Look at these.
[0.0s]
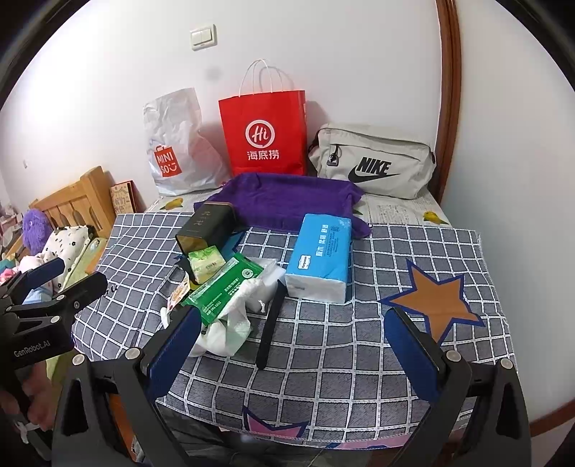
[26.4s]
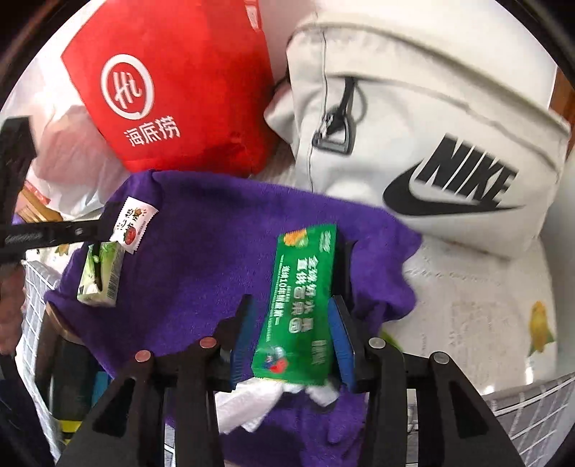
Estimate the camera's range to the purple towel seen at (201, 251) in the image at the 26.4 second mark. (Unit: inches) The purple towel seen at (201, 251) in the image at the 26.4 second mark sits about 8.0 inches away.
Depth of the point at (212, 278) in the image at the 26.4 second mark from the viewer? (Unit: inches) About 7.4 inches from the camera.
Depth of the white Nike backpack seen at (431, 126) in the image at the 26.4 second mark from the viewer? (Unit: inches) It's 4.6 inches away.
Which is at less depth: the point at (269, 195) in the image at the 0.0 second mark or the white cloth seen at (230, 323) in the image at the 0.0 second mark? Going with the white cloth seen at (230, 323) in the image at the 0.0 second mark.
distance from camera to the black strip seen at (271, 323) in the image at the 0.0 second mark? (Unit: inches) Maybe 11.9 inches.
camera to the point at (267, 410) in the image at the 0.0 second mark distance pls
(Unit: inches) 8.3 inches from the camera.
